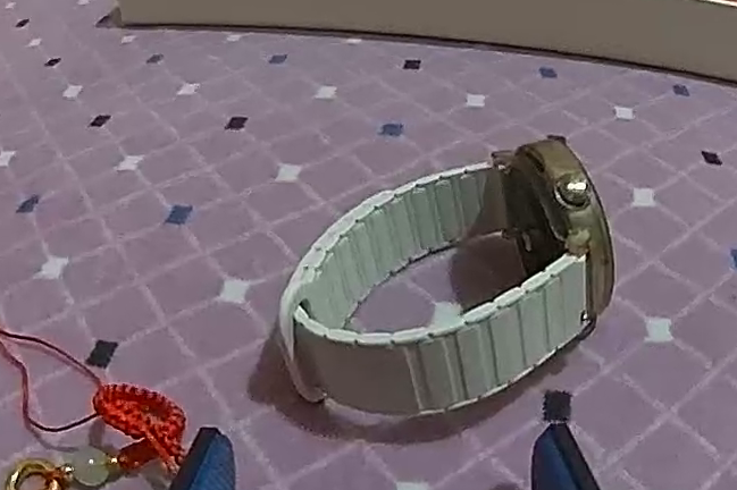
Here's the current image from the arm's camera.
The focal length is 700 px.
[request] Placing a thin print of this photo face down on a lightbox and looking down through the paper, which side would the white-strapped watch appear on: right or left?
[reply] left
[request] Which way should the camera pan to push the white-strapped watch further from the centre of the view, right or left?
[reply] left
